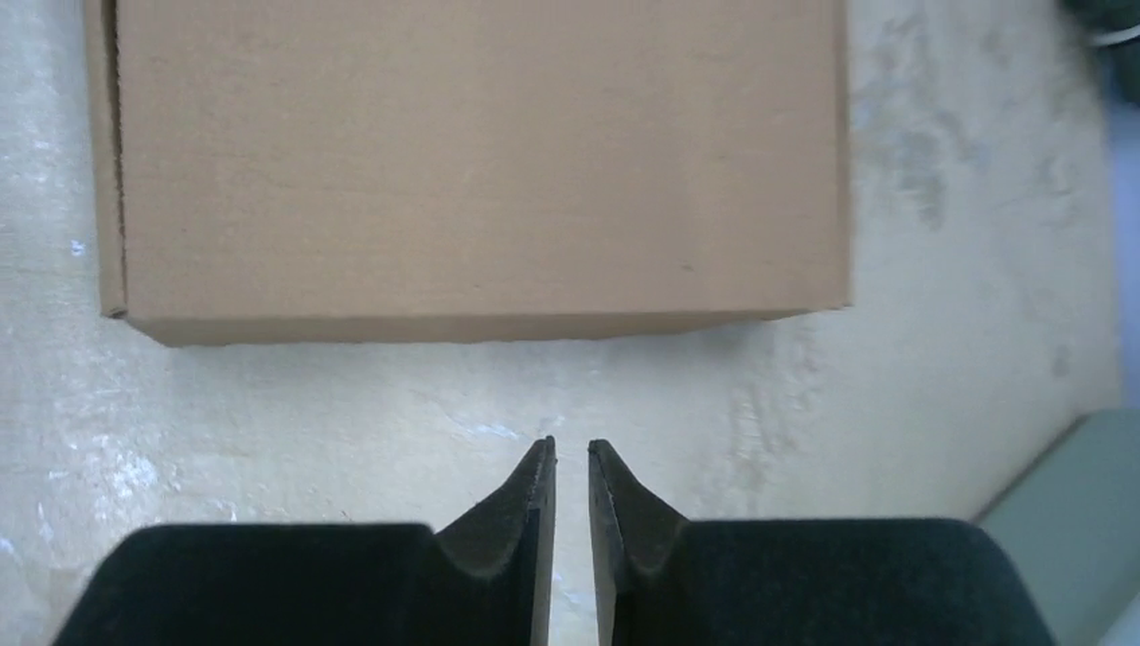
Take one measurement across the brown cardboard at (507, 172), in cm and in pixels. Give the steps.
Real span ~ 25.6 cm
Edge pixels: (97, 172), (844, 172)
Span in the image = 844 - 97 = 747 px
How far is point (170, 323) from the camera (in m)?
0.163
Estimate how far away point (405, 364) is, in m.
0.241
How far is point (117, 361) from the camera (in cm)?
20.5
